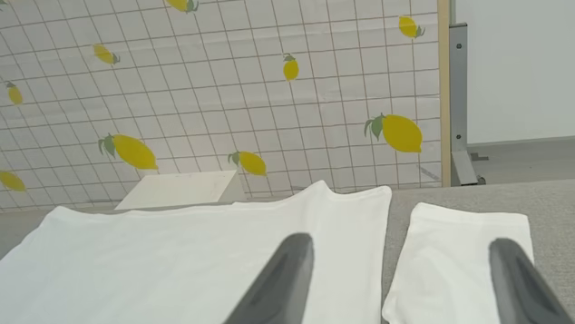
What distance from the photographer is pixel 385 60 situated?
33.94 inches

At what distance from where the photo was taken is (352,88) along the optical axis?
905mm

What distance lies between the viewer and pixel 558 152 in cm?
104.4

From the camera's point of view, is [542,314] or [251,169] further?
[251,169]

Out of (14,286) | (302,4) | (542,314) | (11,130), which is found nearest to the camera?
(542,314)

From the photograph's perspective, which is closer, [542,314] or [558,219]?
[542,314]

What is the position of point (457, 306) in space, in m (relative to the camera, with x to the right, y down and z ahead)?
(0.112, 0.096, 0.277)

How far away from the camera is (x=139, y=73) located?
3.274ft

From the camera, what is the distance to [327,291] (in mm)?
329

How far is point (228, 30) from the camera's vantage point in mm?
912

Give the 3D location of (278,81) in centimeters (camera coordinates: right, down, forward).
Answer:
(-1.2, -15.9, 93.6)

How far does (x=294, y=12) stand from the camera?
34.11 inches

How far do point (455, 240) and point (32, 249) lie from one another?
0.403 metres

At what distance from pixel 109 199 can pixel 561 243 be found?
1.073 meters

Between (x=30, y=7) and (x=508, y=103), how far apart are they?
3.312ft

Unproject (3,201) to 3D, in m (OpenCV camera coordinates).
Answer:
(-0.698, 0.103, 1.266)

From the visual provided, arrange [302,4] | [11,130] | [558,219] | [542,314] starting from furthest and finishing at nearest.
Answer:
1. [11,130]
2. [302,4]
3. [558,219]
4. [542,314]

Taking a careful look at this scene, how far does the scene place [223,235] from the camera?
1.419 ft

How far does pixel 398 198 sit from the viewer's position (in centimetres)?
43.5

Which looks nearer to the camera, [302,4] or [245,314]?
[245,314]

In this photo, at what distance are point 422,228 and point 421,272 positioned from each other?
0.221ft

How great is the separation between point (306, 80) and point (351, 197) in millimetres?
510

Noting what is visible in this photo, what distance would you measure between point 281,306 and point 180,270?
0.331m
